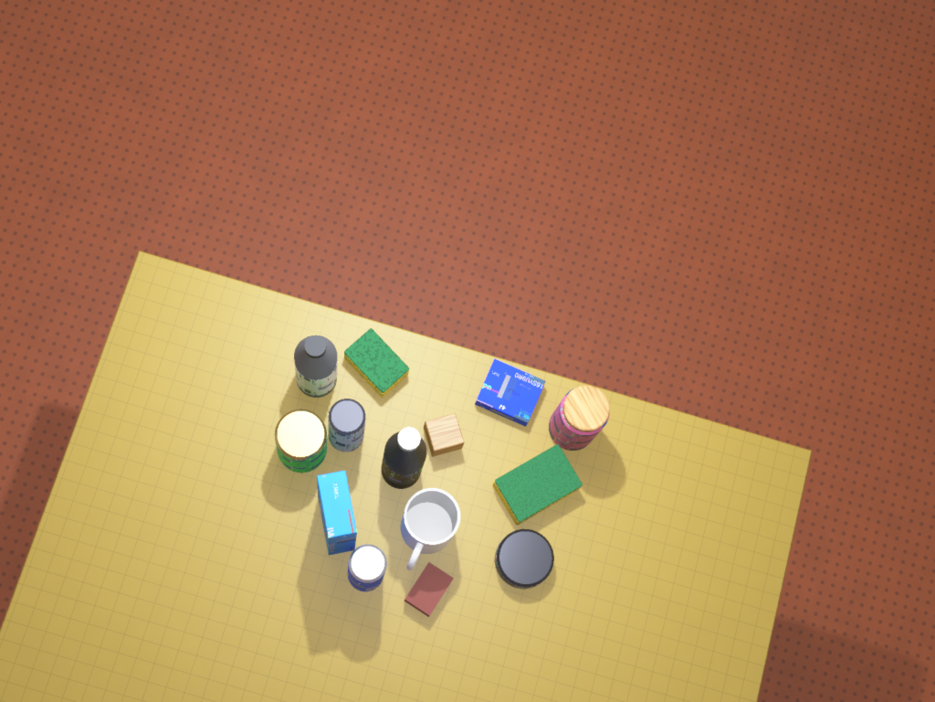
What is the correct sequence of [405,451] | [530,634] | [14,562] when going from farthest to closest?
[14,562], [530,634], [405,451]

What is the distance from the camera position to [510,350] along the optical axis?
2.932 metres

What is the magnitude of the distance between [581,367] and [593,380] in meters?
0.035

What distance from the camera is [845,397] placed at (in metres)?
2.971

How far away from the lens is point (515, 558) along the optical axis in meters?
2.132

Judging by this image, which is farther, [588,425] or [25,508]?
[25,508]

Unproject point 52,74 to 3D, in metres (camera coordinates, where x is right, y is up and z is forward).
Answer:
(-0.851, 0.566, 2.995)

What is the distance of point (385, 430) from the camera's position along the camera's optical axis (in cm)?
220.0

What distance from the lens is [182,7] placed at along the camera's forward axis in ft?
10.036

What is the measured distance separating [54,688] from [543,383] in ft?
2.730

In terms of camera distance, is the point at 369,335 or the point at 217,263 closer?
the point at 369,335

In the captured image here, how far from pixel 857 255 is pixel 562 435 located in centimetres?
117.2

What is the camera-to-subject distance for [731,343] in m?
2.978

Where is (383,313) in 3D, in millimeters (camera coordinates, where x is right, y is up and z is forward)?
(-167, 74, 2927)

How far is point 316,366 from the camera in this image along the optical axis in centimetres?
206.2

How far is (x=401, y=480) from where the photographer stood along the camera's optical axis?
2106 mm

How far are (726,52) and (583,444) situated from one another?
1.306 meters
